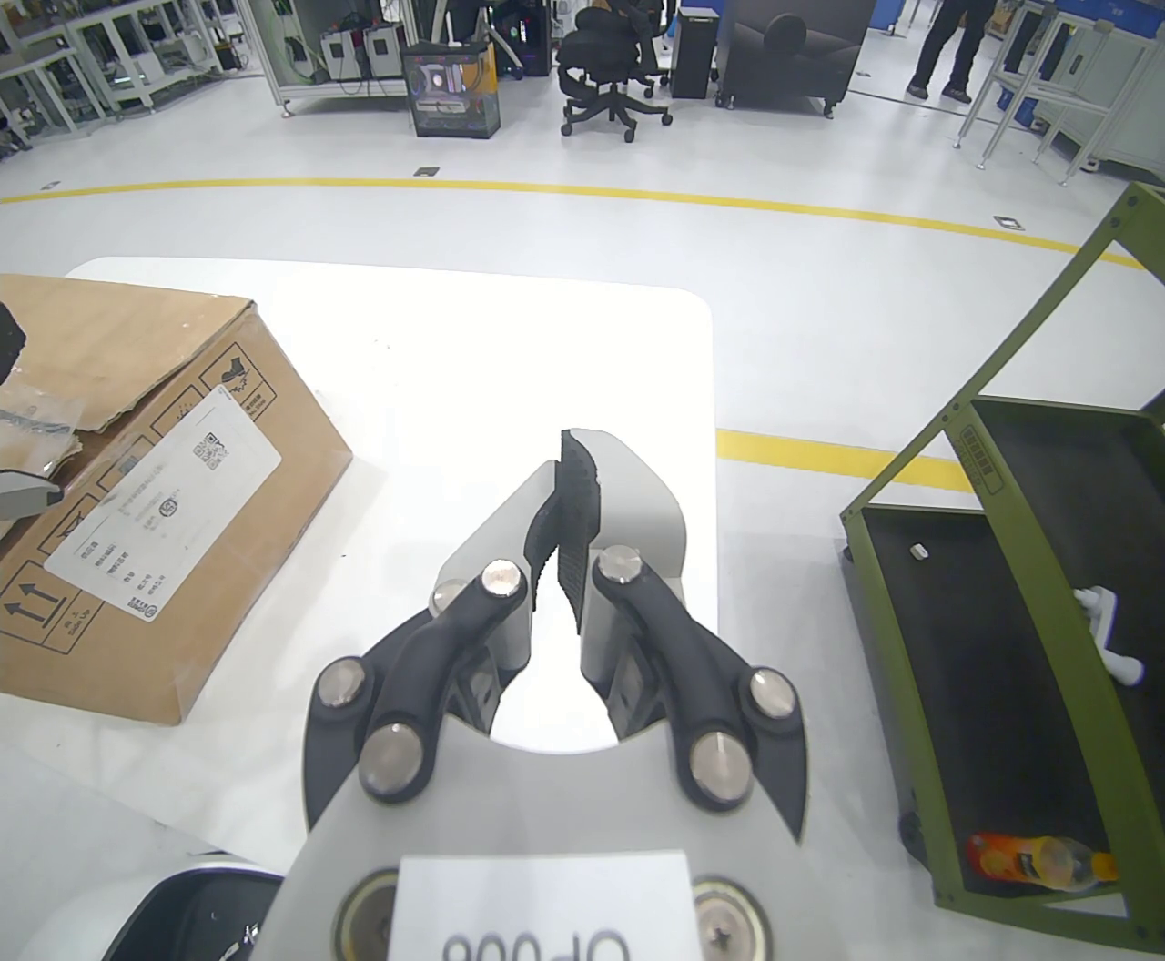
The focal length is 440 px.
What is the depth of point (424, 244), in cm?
183.0
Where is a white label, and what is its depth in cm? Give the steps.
Position in the image: (157, 521)
Edge pixels: (93, 595), (255, 425)
Size in the image = sqrt((255 - 93)^2 + (595 - 425)^2) = 235 px
Actual size ≈ 13.1 cm
Depth = focal length * actual size / size in the image = 440 * 13.1 / 235 = 24.5 cm
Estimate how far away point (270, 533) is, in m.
0.330
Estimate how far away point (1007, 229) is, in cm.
190.8
